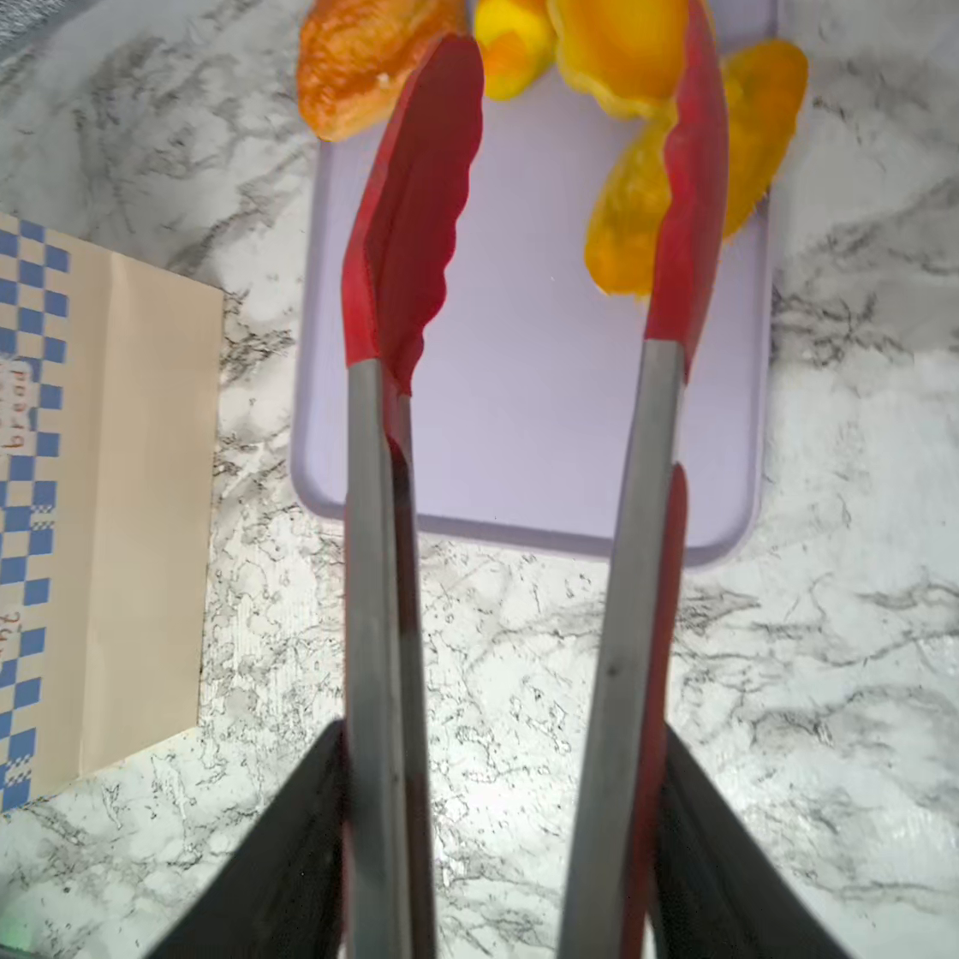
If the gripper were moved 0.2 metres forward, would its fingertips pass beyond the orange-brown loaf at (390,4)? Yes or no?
No

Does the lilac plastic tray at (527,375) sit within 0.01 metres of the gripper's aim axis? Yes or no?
No

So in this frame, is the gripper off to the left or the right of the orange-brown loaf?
right

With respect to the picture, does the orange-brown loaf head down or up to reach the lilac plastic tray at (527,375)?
down

